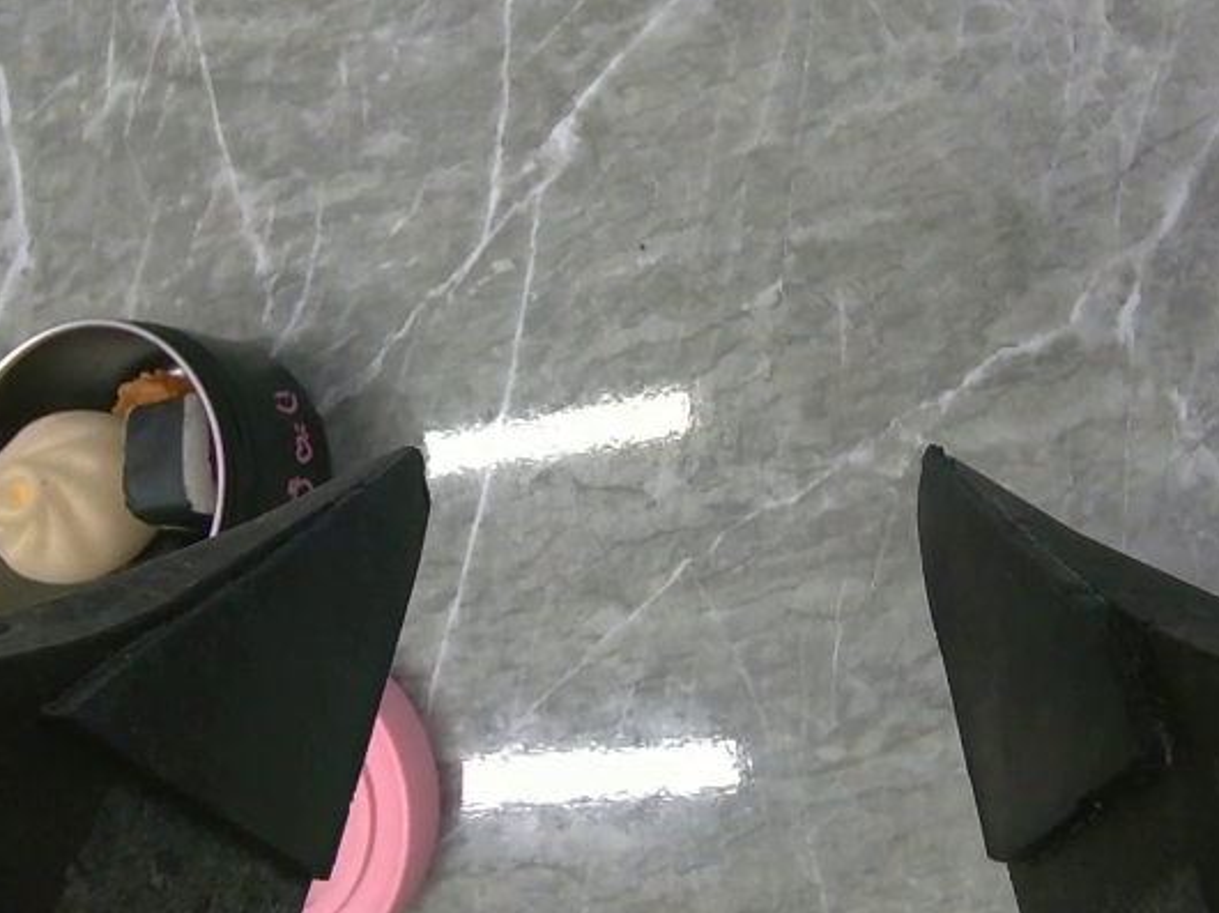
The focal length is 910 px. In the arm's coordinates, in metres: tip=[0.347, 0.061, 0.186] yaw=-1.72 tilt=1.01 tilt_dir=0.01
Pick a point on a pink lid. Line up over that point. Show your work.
Pink lid: pixel (387, 849)
Where the gripper would land: (811, 471)
Offset right in the picture ≈ -0.150 m
Offset up in the picture ≈ -0.135 m
Picture right, in the arm's axes = (cos(yaw), sin(yaw)) = (cos(-1.72), sin(-1.72)) = (-0.149, -0.989)
Picture up, in the arm's axes = (-sin(yaw), cos(yaw)) = (0.989, -0.149)
Move = offset right × picture right + offset up × picture up = -0.150 × (-0.149, -0.989) + (-0.135) × (0.989, -0.149) = (-0.111, 0.168) m
New position = tip + move = (0.347, 0.061) + (-0.111, 0.168) = (0.236, 0.229) m
Length of the move = √((-0.111)² + 0.168²) = 0.201 m
Lined up before moving (within 0.02 m)? 0.201 ≥ 0.02, so no
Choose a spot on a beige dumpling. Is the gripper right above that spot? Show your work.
Beige dumpling: pixel (60, 525)
Where the gripper would land: (811, 471)
Offset right in the picture ≈ -0.234 m
Offset up in the picture ≈ -0.019 m
Picture right, in the arm's axes = (cos(yaw), sin(yaw)) = (cos(-1.72), sin(-1.72)) = (-0.149, -0.989)
Picture up, in the arm's axes = (-sin(yaw), cos(yaw)) = (0.989, -0.149)
Move = offset right × picture right + offset up × picture up = -0.234 × (-0.149, -0.989) + (-0.019) × (0.989, -0.149) = (0.016, 0.234) m
New position = tip + move = (0.347, 0.061) + (0.016, 0.234) = (0.363, 0.295) m
Length of the move = √(0.016² + 0.234²) = 0.235 m
Lined up (within 0.02 m)? 0.235 ≥ 0.02, so no
